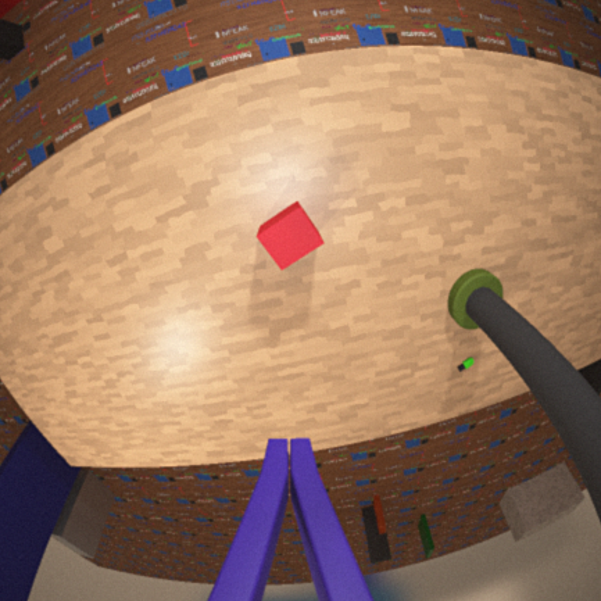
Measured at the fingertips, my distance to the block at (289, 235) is 9 inches.
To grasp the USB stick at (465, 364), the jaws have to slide right.
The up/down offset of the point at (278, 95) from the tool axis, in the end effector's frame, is 8 inches up.
